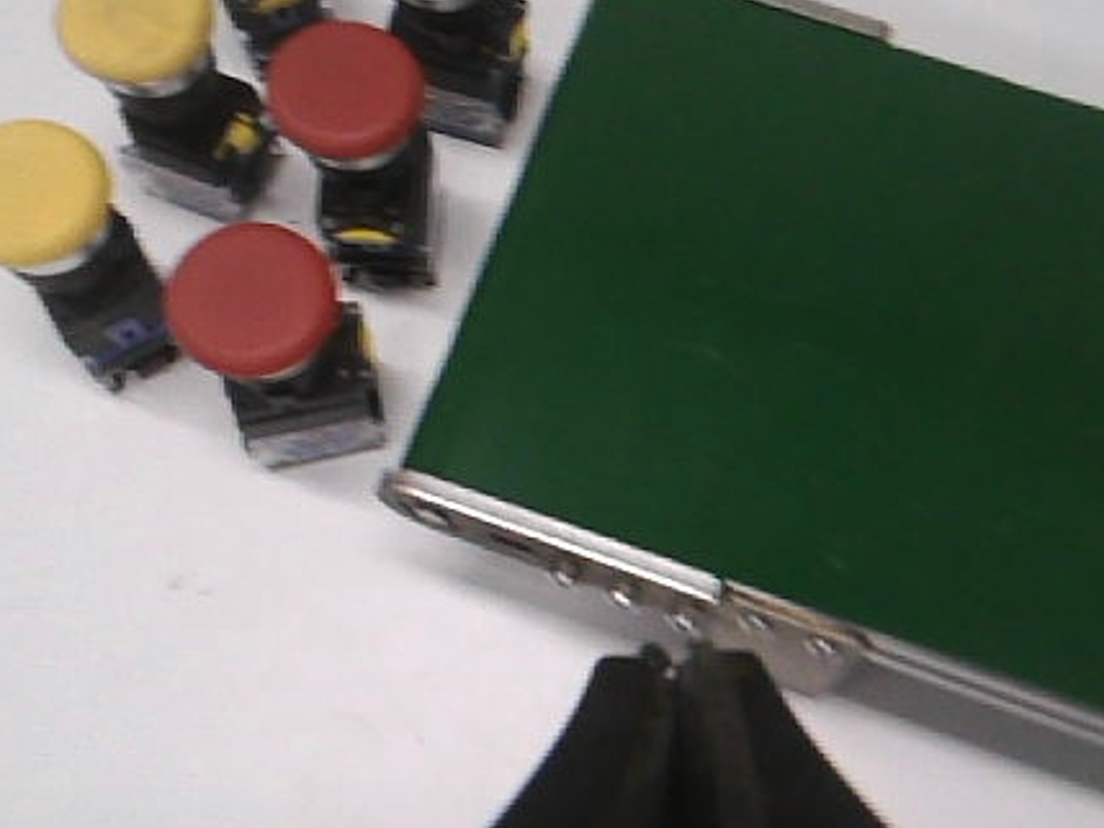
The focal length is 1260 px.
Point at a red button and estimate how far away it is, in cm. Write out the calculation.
Position in the image: (250, 302)
Edge pixels: (197, 244), (310, 357)
Span in the image = √((310 − 197)² + (357 − 244)²) = 160 px
Physical span ≈ 3.7 cm
Distance from the camera = focal length × physical span ÷ span in the image = 1260 × 3.7 ÷ 160 = 29.1 cm
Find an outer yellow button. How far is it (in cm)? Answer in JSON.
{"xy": [29, 186], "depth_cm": 29.3}
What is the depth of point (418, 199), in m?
0.344
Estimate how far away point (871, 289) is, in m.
0.303
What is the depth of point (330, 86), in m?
0.306
